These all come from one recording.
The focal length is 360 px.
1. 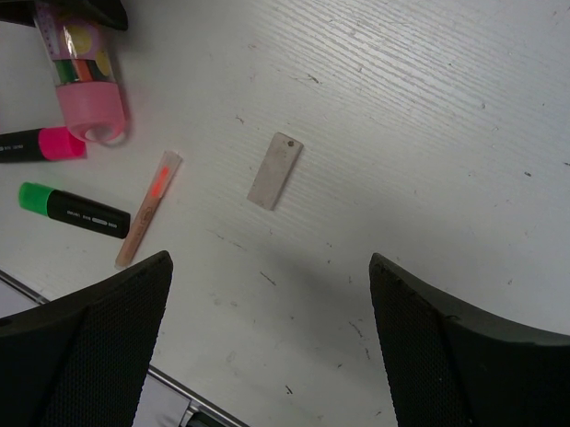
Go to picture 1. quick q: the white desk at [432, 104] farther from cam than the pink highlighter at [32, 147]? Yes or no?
no

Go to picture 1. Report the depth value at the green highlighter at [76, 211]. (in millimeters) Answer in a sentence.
From where the picture was taken, the green highlighter at [76, 211] is about 310 millimeters away.

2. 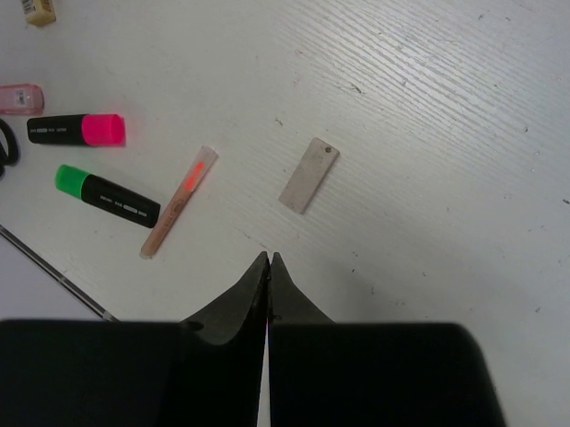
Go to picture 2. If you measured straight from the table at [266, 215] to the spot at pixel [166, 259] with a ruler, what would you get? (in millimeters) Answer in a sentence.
As the crow flies, the table at [266, 215] to the spot at pixel [166, 259] is 108 millimeters.

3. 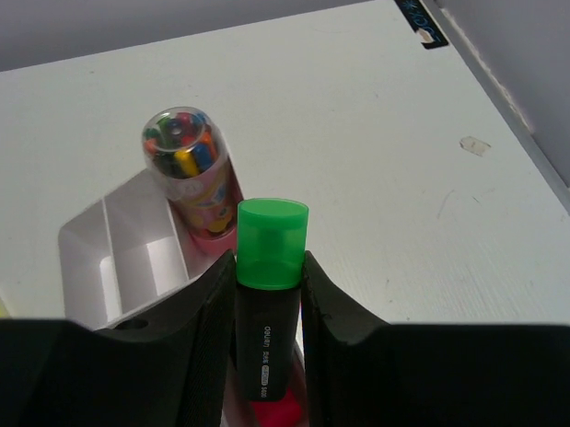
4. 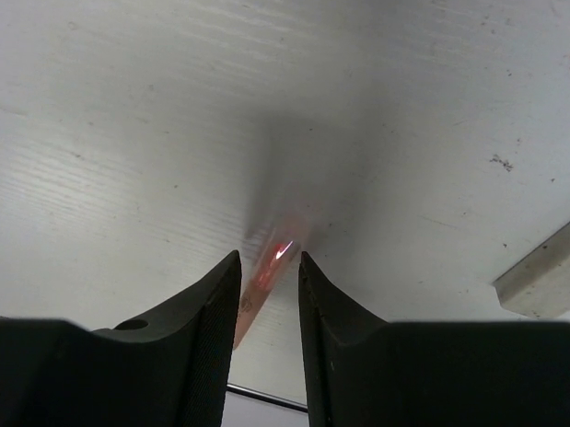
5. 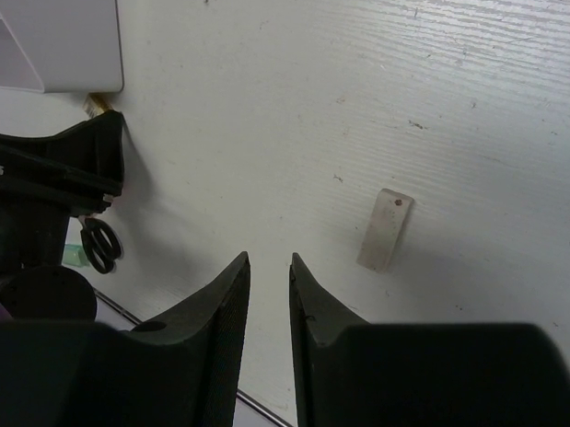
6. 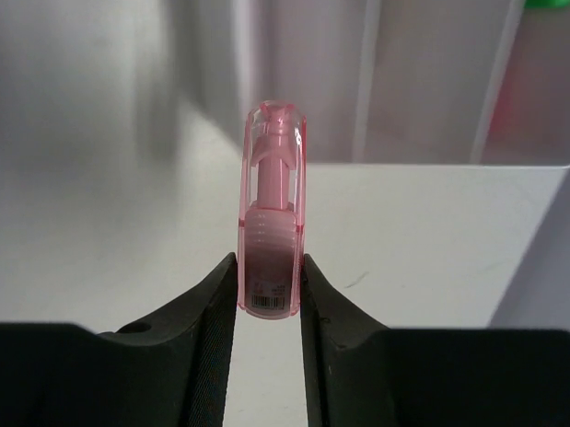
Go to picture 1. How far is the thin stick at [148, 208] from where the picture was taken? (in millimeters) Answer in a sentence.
The distance between the lens and the thin stick at [148, 208] is 297 millimeters.

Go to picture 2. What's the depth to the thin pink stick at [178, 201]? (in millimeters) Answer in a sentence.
The range from the camera to the thin pink stick at [178, 201] is 305 millimeters.

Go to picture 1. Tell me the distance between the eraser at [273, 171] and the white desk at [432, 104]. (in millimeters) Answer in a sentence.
The 3D distance between the eraser at [273, 171] and the white desk at [432, 104] comes to 114 millimeters.

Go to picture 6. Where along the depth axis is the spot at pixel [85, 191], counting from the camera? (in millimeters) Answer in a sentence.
The camera is separated from the spot at pixel [85, 191] by 207 millimeters.

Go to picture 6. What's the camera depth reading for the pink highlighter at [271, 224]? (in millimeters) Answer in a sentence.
The range from the camera to the pink highlighter at [271, 224] is 135 millimeters.

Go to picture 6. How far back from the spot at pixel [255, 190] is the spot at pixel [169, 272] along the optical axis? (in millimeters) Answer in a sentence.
The depth offset of the spot at pixel [169, 272] relative to the spot at pixel [255, 190] is 118 millimeters.

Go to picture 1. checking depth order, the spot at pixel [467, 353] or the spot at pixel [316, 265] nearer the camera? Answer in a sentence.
In the depth comparison of the spot at pixel [467, 353] and the spot at pixel [316, 265], the closer one is the spot at pixel [467, 353].

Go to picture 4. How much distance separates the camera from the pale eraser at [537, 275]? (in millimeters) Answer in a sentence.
Relative to the camera, the pale eraser at [537, 275] sits at a depth of 120 millimeters.

